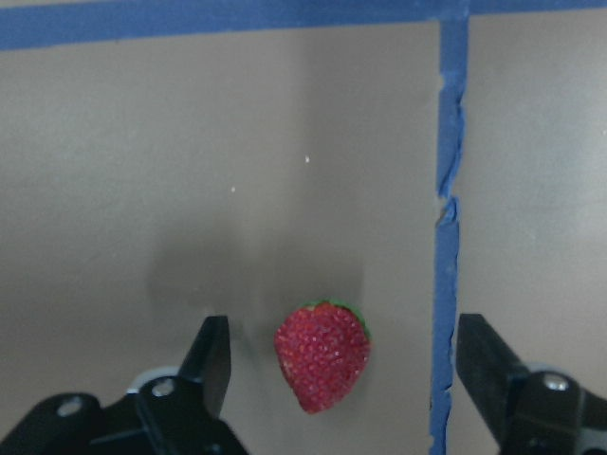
required jaw opening for the dark-red strawberry at x=323, y=341:
3.2 centimetres
sensor-to-dark-red strawberry at x=323, y=341 distance:
14.2 centimetres
